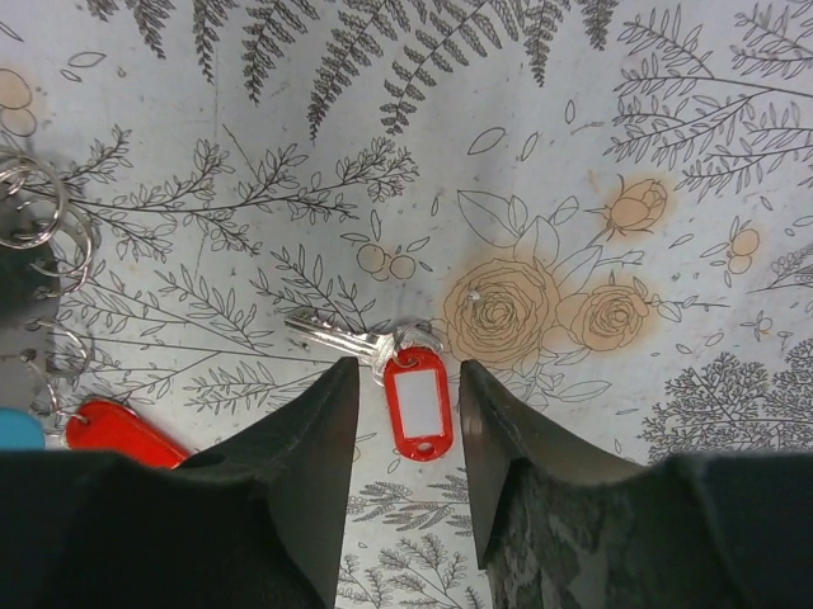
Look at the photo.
Swinging the camera to the left, is the blue tag @ (20, 430) lost from view earlier or later than the middle of the current shot?
a: earlier
b: later

b

Reading across the image the way English is read, which one comes later, the blue tag @ (20, 430) or the red tag @ (416, 383)?
a: the blue tag
b: the red tag

b

